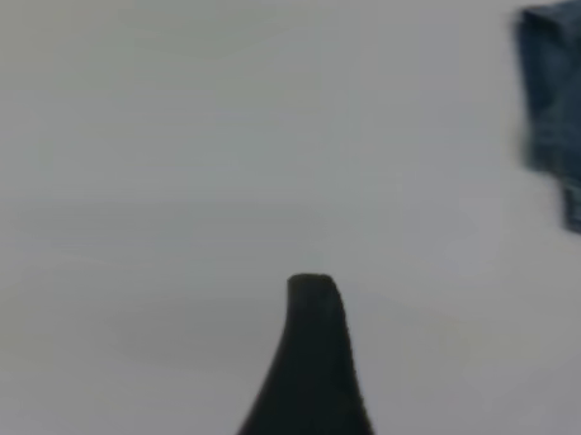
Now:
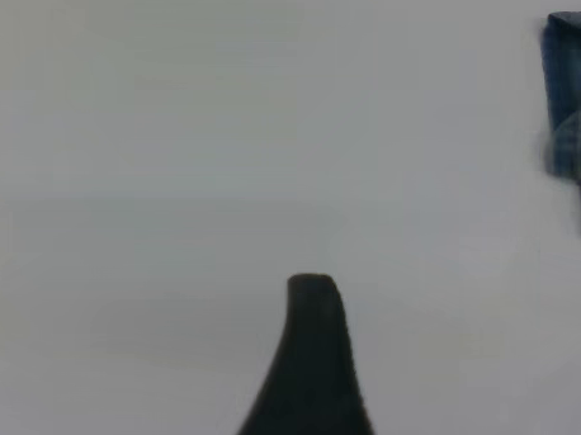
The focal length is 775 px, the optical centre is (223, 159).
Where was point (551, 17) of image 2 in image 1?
[524, 11]
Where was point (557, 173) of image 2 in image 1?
[537, 167]
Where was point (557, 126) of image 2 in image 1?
[535, 120]
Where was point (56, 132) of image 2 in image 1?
[36, 140]
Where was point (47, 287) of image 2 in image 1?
[32, 297]
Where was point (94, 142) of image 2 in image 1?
[75, 149]
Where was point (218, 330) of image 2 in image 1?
[206, 334]
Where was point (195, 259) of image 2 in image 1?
[181, 264]
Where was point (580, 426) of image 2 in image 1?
[567, 417]
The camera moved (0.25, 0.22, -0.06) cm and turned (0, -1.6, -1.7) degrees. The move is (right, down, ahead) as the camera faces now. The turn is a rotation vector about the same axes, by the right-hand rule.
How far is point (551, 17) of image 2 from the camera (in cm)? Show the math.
Same point in image 1: (524, 11)
Lens distortion: small
With the camera's turn undone = (524, 11) rotated by (0, 1.6, 1.7) degrees = (554, 19)
Shift in x = 554 − 551 = 3 px, too small to triangulate
Depth by eye ≈ 59.0 cm
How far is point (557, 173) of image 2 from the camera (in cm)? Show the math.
Same point in image 1: (537, 167)
Lens distortion: small
With the camera's turn undone = (537, 167) rotated by (0, 1.6, 1.7) degrees = (562, 177)
Shift in x = 562 − 557 = 5 px, too small to triangulate
Depth by eye ≈ 50.8 cm
